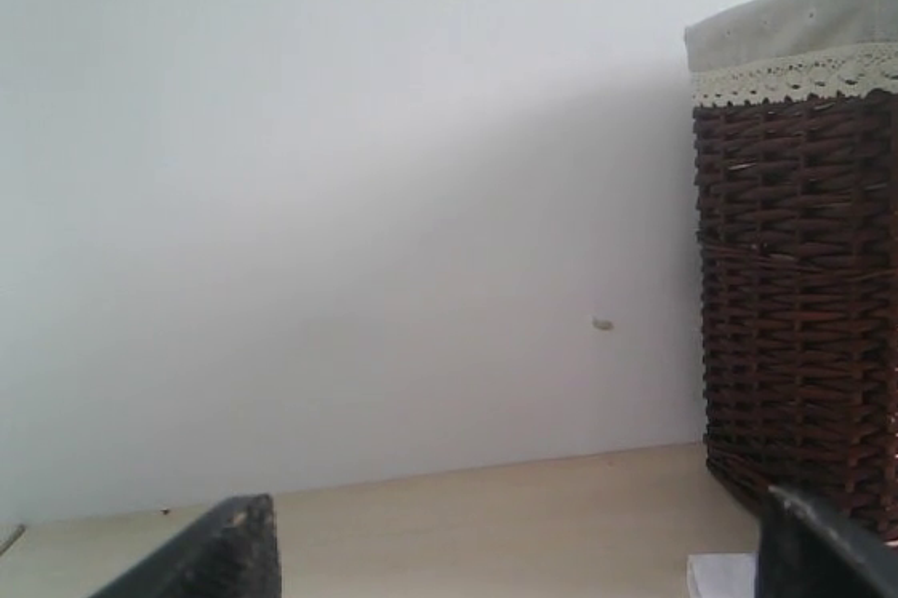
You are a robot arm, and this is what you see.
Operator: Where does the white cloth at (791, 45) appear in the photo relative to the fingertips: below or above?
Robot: above
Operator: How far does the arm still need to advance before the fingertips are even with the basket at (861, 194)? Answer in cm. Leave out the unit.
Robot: 32.7
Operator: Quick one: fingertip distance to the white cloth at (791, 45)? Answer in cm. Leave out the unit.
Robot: 40.8
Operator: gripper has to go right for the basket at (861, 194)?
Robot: yes
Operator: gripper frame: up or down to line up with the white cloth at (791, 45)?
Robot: up
